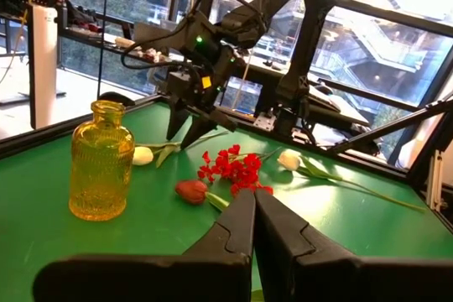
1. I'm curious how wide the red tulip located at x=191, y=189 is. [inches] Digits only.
1.7
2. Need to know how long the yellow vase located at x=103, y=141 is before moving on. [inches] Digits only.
5.3
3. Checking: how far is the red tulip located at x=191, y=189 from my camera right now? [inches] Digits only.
14.9
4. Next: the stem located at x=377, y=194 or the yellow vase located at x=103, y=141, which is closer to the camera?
yellow vase
